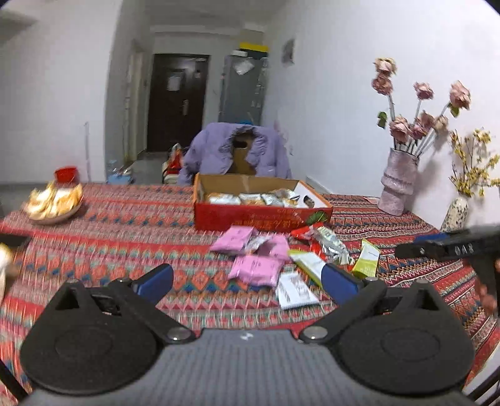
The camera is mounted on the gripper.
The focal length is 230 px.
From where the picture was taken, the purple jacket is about 132.8 cm away.
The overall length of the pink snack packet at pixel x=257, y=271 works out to 8.0 cm.
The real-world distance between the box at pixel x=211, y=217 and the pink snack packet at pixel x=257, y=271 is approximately 17.5 cm.
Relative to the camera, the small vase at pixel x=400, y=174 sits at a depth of 69.8 cm.
